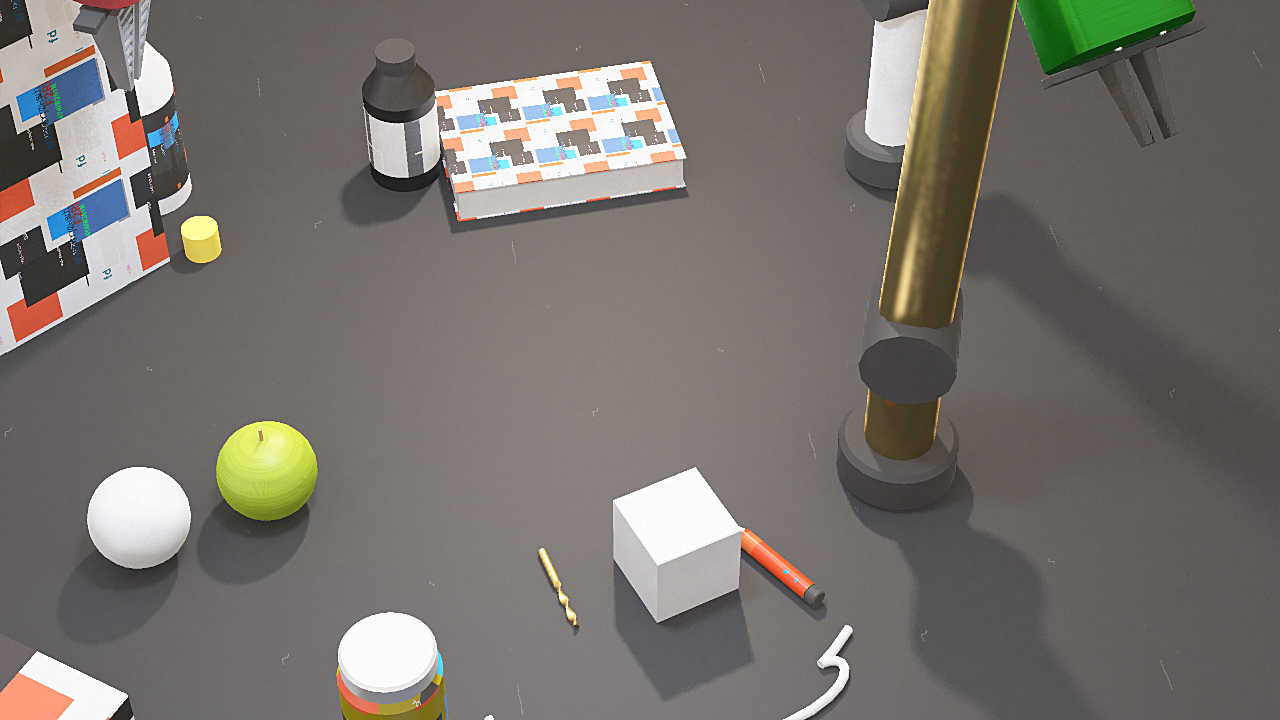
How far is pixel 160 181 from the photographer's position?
5.687 feet

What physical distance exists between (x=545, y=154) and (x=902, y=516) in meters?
0.423

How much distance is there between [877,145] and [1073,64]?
1.269 ft

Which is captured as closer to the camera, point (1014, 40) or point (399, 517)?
point (399, 517)

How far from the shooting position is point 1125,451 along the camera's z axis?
1.588 meters

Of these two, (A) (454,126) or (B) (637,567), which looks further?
(A) (454,126)

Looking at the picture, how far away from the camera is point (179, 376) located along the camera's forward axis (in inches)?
64.44

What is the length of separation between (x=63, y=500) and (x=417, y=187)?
38.7cm

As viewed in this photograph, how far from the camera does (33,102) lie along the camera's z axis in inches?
60.69

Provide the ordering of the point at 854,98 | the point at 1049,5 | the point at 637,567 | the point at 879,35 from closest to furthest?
the point at 1049,5 < the point at 637,567 < the point at 879,35 < the point at 854,98

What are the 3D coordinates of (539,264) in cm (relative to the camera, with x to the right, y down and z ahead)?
(-7.6, -7.2, 171.9)

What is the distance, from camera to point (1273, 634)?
1478 millimetres

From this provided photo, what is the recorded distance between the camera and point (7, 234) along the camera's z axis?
1590 mm

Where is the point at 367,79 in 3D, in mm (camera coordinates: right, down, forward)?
(-207, -213, 1731)

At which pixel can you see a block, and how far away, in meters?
(676, 544), 1.451 meters

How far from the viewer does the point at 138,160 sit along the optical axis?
5.379 feet

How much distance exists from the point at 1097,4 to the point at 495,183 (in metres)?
0.537

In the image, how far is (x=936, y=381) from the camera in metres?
1.461
